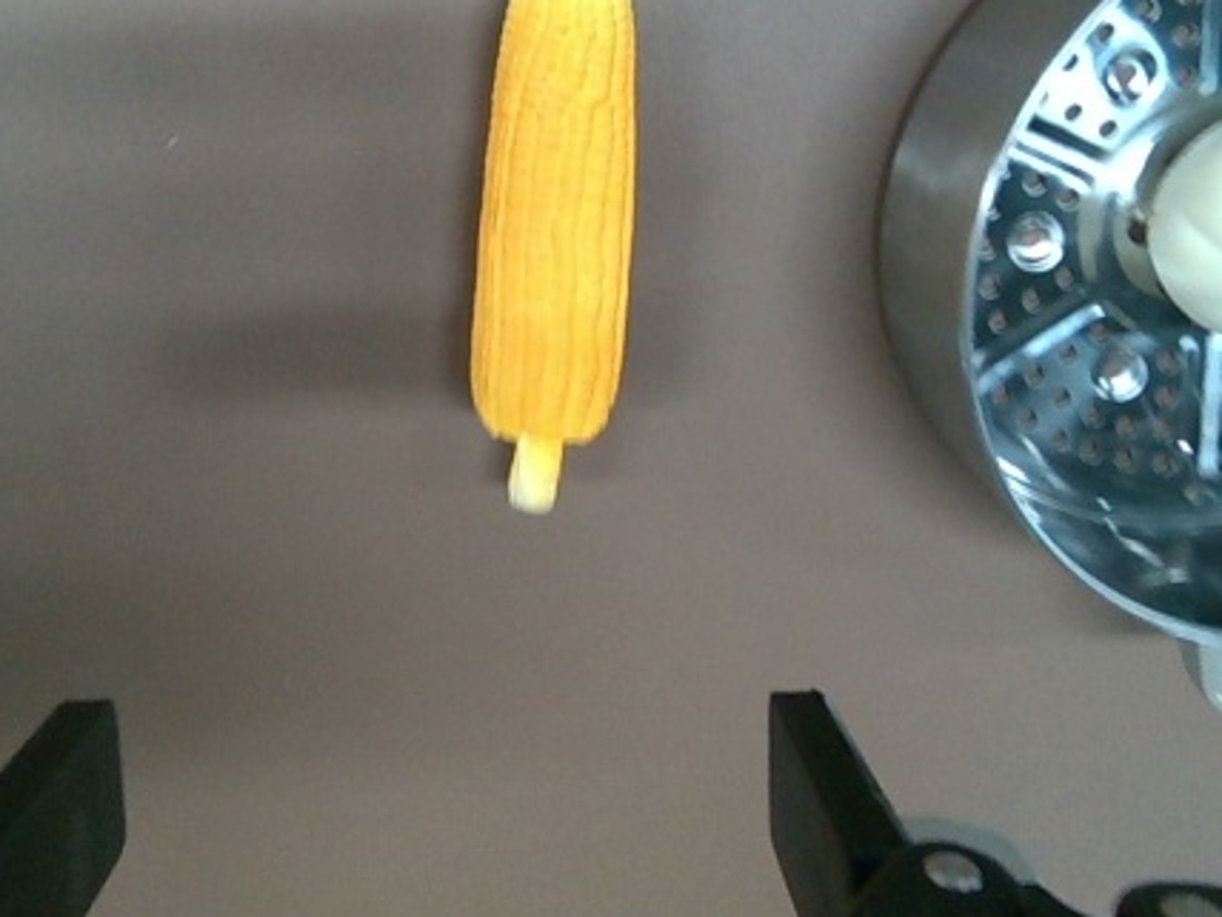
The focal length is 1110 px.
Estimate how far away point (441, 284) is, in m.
0.388
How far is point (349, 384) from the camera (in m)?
0.399
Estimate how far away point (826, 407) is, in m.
0.402
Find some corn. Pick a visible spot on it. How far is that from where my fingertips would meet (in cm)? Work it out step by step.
Where the fingertips would meet: pixel (447, 712), depth ≈ 16.4 cm
Corn: pixel (549, 335), depth ≈ 34.7 cm
Forward = object depth − fingertip depth = 34.7 − 16.4 = 18.3 cm
Right of the fingertips ≈ 2.0 cm
Down from the fingertips ≈ -5.2 cm
Total distance = √(forward² + right² + down²) = √(18.3² + 2.0² + (-5.2)²) = 19.1 cm
